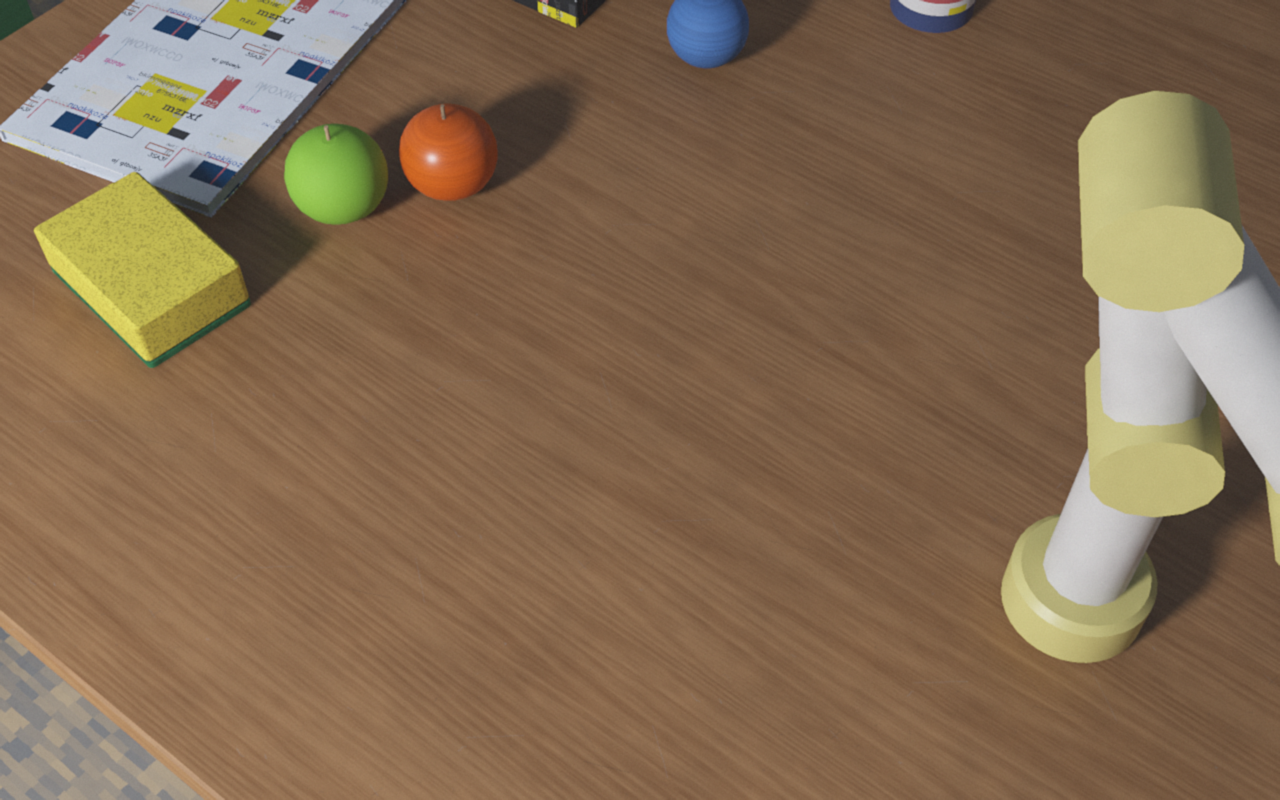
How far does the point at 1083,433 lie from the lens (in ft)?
2.775

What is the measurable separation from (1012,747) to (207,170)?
0.606 metres

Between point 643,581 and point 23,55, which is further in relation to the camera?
point 23,55

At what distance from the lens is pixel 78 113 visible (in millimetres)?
993

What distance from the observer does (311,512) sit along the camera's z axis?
81.3 centimetres

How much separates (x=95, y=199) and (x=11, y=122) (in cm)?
13.3

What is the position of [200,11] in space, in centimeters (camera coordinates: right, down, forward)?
(-31.3, -27.6, 105.8)

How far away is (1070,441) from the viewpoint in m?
0.842

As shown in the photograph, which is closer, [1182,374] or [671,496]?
[1182,374]

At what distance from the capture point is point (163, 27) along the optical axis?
41.23 inches

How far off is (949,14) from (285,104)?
0.465 metres

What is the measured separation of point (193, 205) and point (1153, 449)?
61.8 centimetres

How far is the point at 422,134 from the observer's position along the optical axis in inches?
36.19

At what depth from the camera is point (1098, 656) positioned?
2.458 ft

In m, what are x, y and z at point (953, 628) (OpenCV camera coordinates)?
(0.162, 0.118, 0.770)

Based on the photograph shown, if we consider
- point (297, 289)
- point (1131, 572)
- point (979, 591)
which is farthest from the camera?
point (297, 289)

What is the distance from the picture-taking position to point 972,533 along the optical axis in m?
0.805
